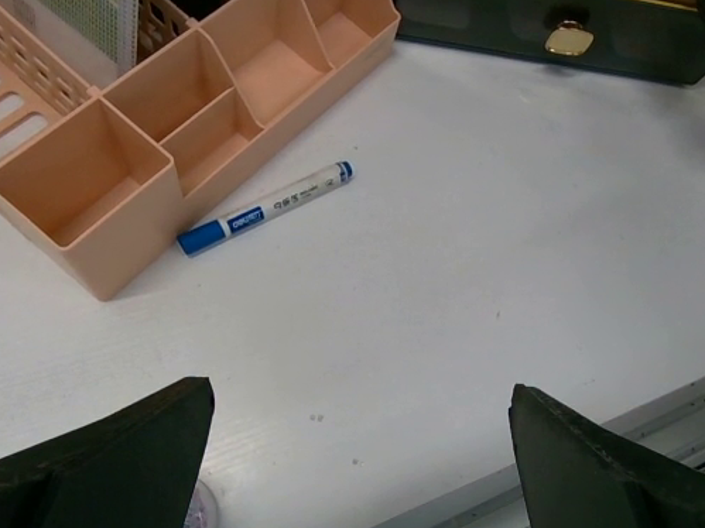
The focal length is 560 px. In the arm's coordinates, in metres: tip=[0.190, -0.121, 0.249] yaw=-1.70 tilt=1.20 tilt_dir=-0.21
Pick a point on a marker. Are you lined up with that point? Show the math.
Marker: at (328, 178)
Spot straight below the gripper: (293, 463)
Gap right in the picture ≈ 0.013 m
Gap up in the picture ≈ 0.212 m
Picture right, in the arm's axes = (cos(yaw), sin(yaw)) = (cos(-1.70), sin(-1.70)) = (-0.129, -0.992)
Picture up, in the arm's axes = (-sin(yaw), cos(yaw)) = (0.992, -0.129)
Move = gap right × picture right + gap up × picture up = 0.013 × (-0.129, -0.992) + 0.212 × (0.992, -0.129) = (0.209, -0.040) m
Target = tip + move = (0.190, -0.121) + (0.209, -0.040) = (0.399, -0.161) m
Length of the move = √(0.209² + (-0.040)²) = 0.213 m
Lined up (within 0.02 m)? 0.213 ≥ 0.02, so no
